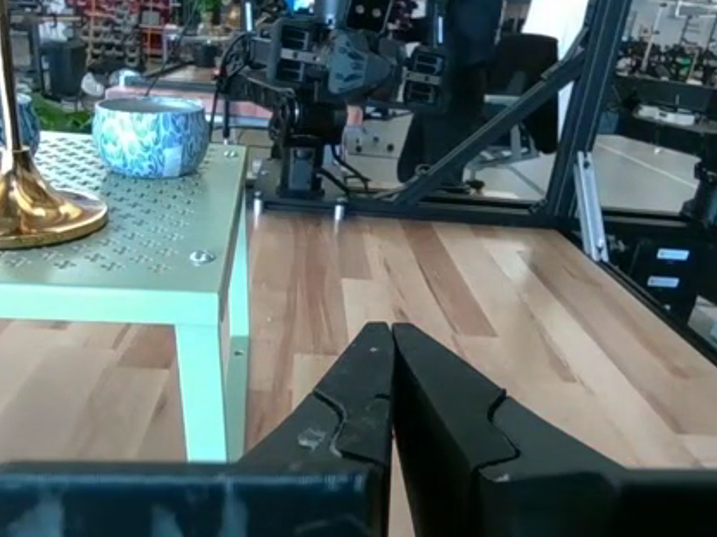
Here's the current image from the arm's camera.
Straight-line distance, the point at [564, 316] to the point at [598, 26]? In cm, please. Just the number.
38.5
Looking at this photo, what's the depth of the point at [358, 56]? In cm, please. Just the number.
53.4
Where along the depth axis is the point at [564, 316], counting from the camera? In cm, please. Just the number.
54.3
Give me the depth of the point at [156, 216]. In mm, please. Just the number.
241
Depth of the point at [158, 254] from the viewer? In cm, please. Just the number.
20.4
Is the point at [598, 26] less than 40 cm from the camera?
no
